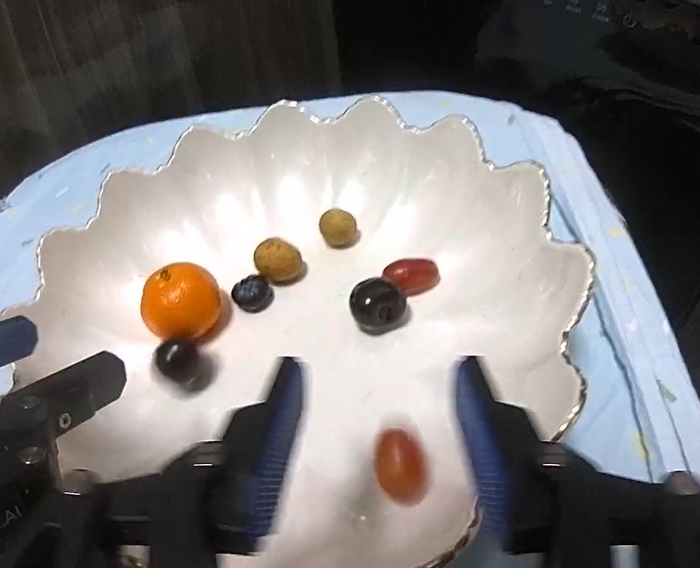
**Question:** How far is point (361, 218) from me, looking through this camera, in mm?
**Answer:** about 282 mm

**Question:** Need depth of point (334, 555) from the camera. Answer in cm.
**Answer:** about 13.4 cm

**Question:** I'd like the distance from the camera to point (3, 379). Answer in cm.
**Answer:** about 24.2 cm

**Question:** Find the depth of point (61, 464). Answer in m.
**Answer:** about 0.157 m

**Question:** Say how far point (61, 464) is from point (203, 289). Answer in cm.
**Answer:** about 11.7 cm

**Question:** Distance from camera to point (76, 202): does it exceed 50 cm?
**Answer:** no

